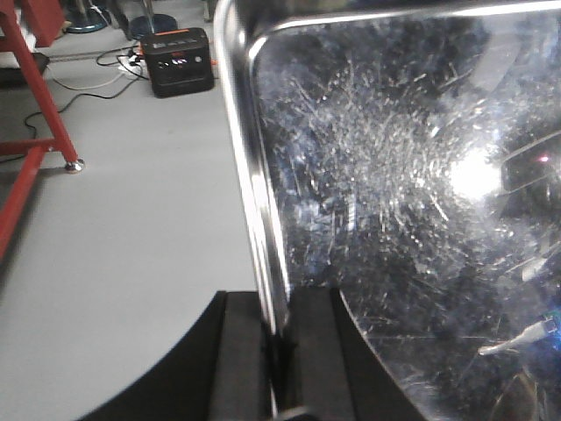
Is the tray at (394, 202) further back in the scene than the floor at (131, 228)? Reply YES or NO. -> NO
What's nearer the camera in this picture, the surface at (63, 193) or the surface at (74, 308)? -> surface at (74, 308)
From the floor at (131, 228), how far is the tray at (394, 202), in centimetres? Round it. Leave out the unit. -> 157
Guess how far the surface at (289, 40) is from the lens. (in centimetres) Round it. Leave out the unit. -> 18
Estimate depth: the surface at (552, 202). (in centimetres) Round it. Leave out the unit. -> 19
closer one? the surface at (166, 131) / the surface at (250, 103) -> surface at (250, 103)
In the actual world, the surface at (63, 193) is how far from the surface at (166, 131), in centimetres? Round it. Leave out the unit. -> 57
Range to the surface at (299, 212), in centimetres? Round it. Leave out the unit. -> 17
